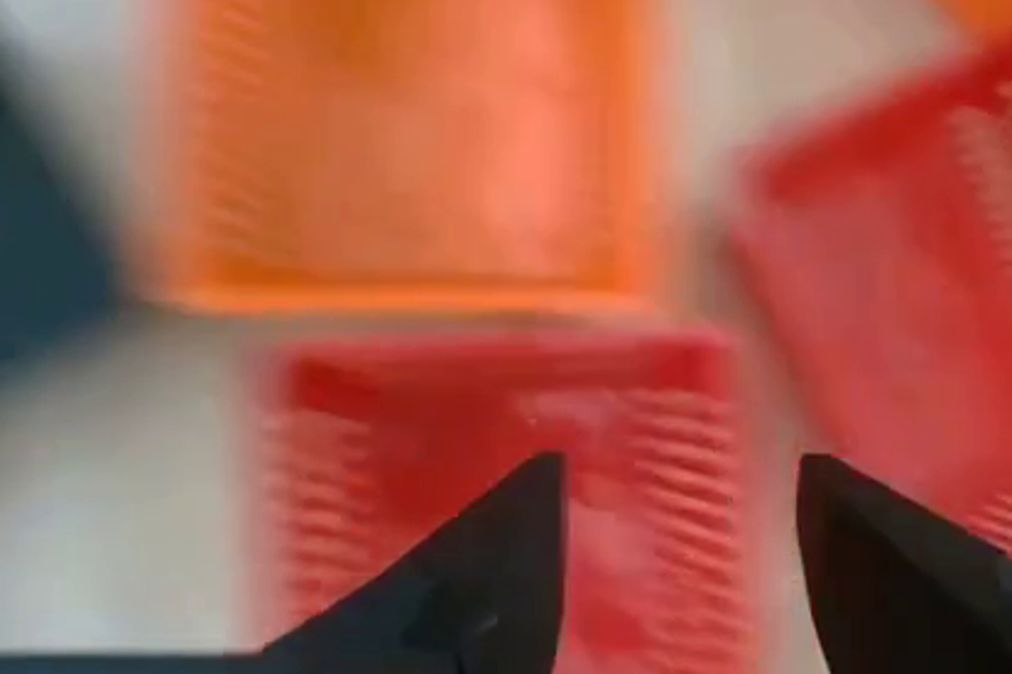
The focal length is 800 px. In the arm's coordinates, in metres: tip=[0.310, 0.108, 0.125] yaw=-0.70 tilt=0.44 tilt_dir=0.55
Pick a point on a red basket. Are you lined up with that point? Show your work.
Red basket: pixel (954, 248)
Spot straight below the gripper: (576, 440)
Gap right in the picture ≈ 0.130 m
Gap up in the picture ≈ 0.065 m
Picture right, in the arm's axes = (cos(yaw), sin(yaw)) = (cos(-0.70), sin(-0.70)) = (0.765, -0.644)
Picture up, in the arm's axes = (-sin(yaw), cos(yaw)) = (0.644, 0.765)
Move = gap right × picture right + gap up × picture up = 0.130 × (0.765, -0.644) + 0.065 × (0.644, 0.765) = (0.141, -0.034) m
New position = tip + move = (0.310, 0.108) + (0.141, -0.034) = (0.451, 0.074) m
Length of the move = √(0.141² + (-0.034)²) = 0.145 m
Lined up (within 0.02 m)? 0.145 ≥ 0.02, so no
